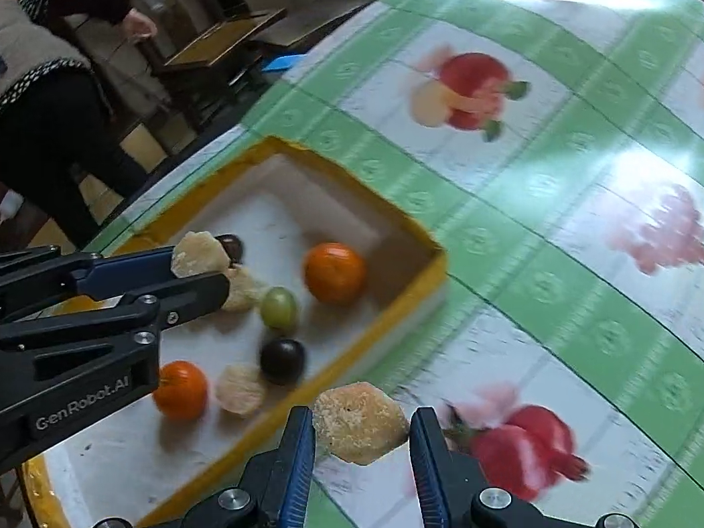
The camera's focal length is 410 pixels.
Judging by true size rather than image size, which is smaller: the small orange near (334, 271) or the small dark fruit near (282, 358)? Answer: The small dark fruit
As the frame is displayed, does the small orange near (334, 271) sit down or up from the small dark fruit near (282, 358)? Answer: Up
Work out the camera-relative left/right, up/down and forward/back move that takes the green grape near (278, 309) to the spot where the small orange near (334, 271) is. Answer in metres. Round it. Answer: 0.03 meters right / 0.02 meters up / 0.01 meters back
